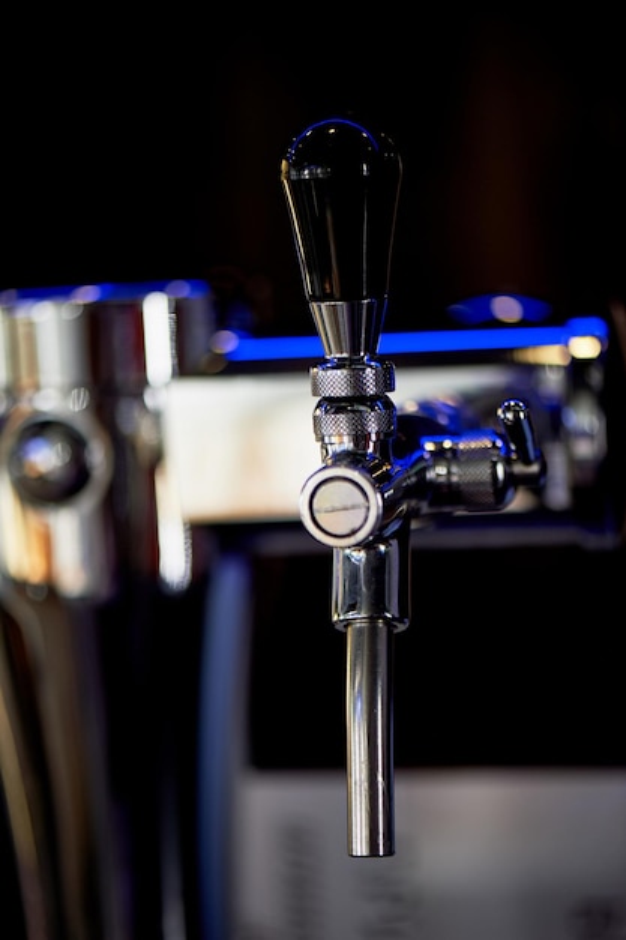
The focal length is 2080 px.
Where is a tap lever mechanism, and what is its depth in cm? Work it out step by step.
Location: (365, 437)
Edge pixels: (353, 125), (389, 852)
Size in the image = √((389 − 353)² + (852 − 125)²) = 728 px
Real size ≈ 21.7 cm
Distance from the camera = focal length × real size ÷ size in the image = 2080 × 21.7 ÷ 728 = 62.0 cm
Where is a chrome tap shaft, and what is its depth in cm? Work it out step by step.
Location: (370, 738)
Edge pixels: (370, 620), (370, 855)
Size in the image = 855 − 620 = 235 px
Real size ≈ 7.1 cm
Distance from the camera = focal length × real size ÷ size in the image = 2080 × 7.1 ÷ 235 = 62.8 cm
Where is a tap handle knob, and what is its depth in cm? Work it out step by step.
Location: (344, 228)
Edge pixels: (338, 117), (350, 358)
Size in the image = √((350 − 338)² + (358 − 117)²) = 241 px
Real size ≈ 7.1 cm
Distance from the camera = focal length × real size ÷ size in the image = 2080 × 7.1 ÷ 241 = 61.3 cm
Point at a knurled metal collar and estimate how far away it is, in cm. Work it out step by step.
Location: (353, 380)
Edge pixels: (311, 382), (394, 377)
Size in the image = √((394 − 311)² + (382 − 377)²) = 83 px
Real size ≈ 2.5 cm
Distance from the camera = focal length × real size ÷ size in the image = 2080 × 2.5 ÷ 83 = 62.7 cm
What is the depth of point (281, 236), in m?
0.93
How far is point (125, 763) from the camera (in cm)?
86.6
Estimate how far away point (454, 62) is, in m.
0.90
